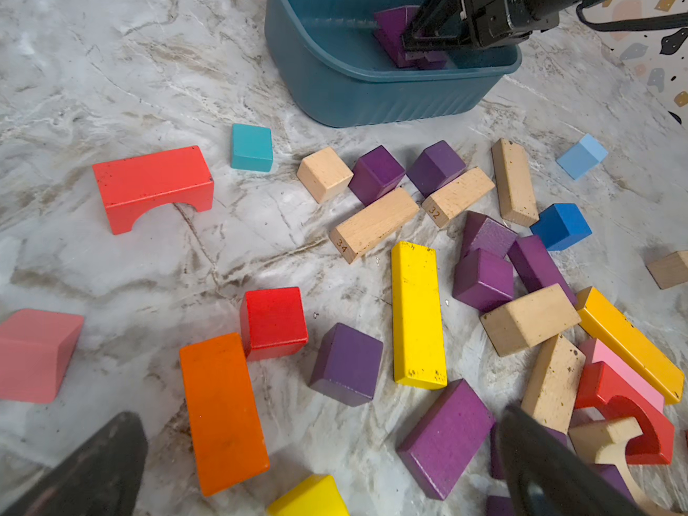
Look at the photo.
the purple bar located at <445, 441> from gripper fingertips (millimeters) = 136
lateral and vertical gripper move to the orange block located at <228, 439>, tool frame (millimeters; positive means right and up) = (-41, -60)
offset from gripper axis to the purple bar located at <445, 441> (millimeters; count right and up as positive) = (67, -102)
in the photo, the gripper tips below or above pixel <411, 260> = below
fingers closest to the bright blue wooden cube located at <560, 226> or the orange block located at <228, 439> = orange block
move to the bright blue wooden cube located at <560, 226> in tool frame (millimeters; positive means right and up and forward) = (200, -50, 202)
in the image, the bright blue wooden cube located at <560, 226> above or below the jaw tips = above
